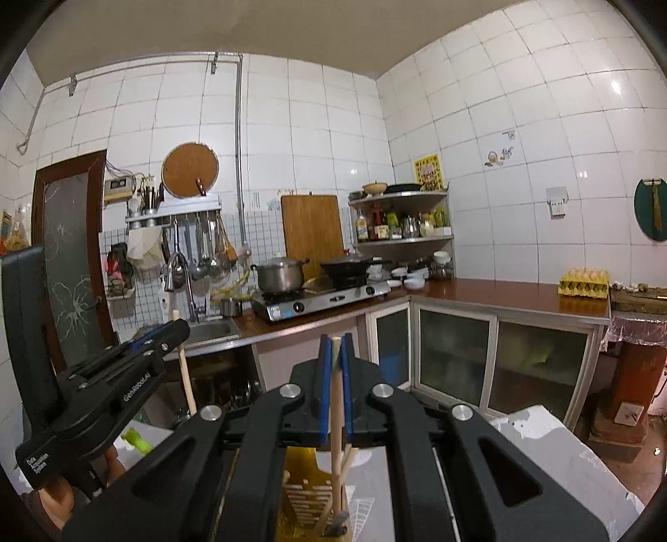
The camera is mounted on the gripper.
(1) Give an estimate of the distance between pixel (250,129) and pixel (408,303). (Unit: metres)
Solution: 1.53 metres
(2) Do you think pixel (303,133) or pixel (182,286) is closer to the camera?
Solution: pixel (182,286)
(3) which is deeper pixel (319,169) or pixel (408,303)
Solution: pixel (319,169)
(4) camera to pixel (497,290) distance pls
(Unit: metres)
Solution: 1.24 metres
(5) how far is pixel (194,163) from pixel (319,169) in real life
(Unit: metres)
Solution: 0.90 metres
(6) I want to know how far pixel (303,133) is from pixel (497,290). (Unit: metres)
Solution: 1.67 metres
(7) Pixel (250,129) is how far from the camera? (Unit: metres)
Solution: 1.49 metres
